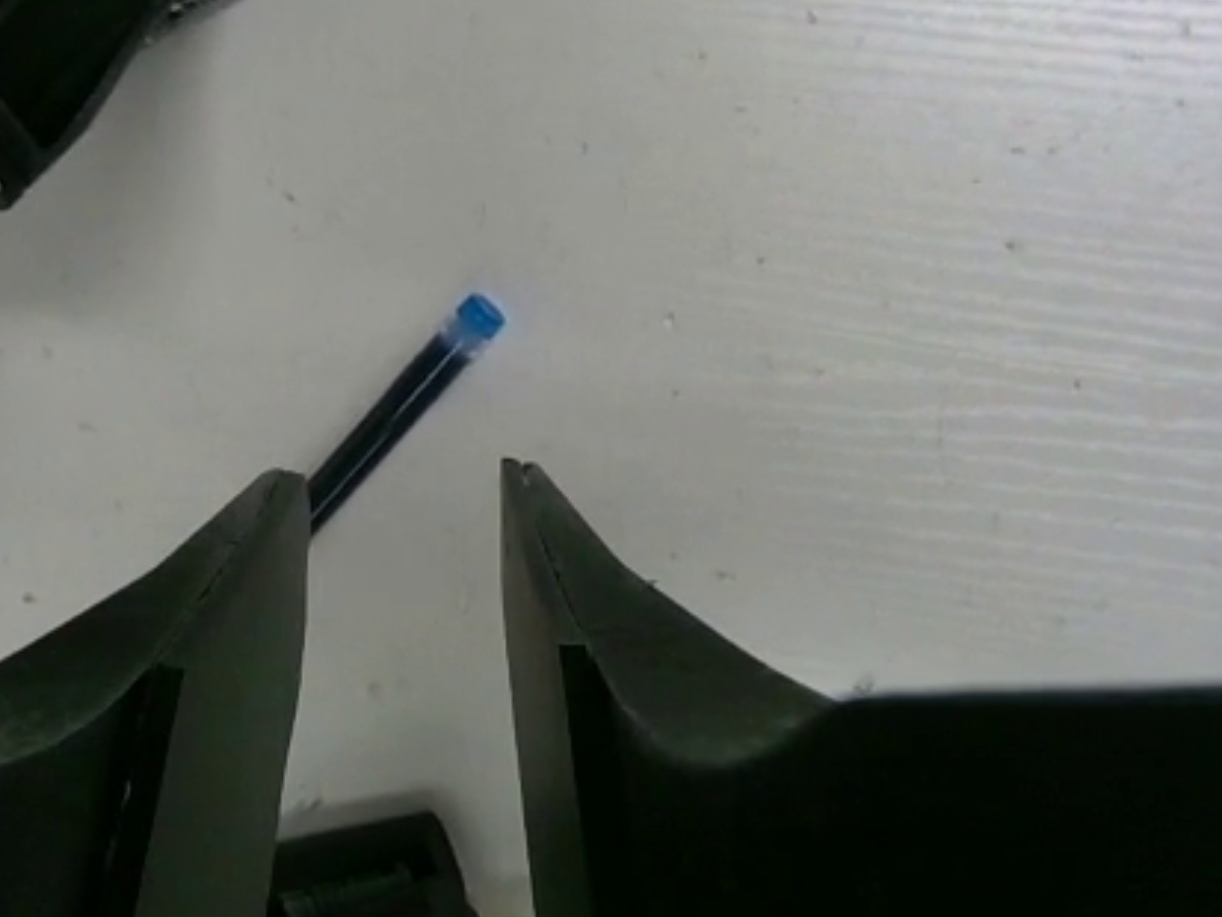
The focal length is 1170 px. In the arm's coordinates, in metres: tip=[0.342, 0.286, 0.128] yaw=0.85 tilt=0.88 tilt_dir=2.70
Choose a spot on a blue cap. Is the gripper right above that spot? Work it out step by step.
Blue cap: at (480, 320)
Going straight down, the gripper lands at: (573, 414)
Error right in the image ≈ -0.019 m
Error up in the image ≈ 0.019 m
Image right, in the arm's axes = (cos(yaw), sin(yaw)) = (cos(0.85), sin(0.85)) = (0.660, 0.751)
Image up, in the arm's axes = (-sin(yaw), cos(yaw)) = (-0.751, 0.660)
Move = error right × image right + error up × image up = -0.019 × (0.660, 0.751) + 0.019 × (-0.751, 0.660) = (-0.027, -0.002) m
New position = tip + move = (0.342, 0.286) + (-0.027, -0.002) = (0.315, 0.284) m
Length of the move = √((-0.027)² + (-0.002)²) = 0.027 m
Lined up (within 0.02 m)? 0.027 ≥ 0.02, so no
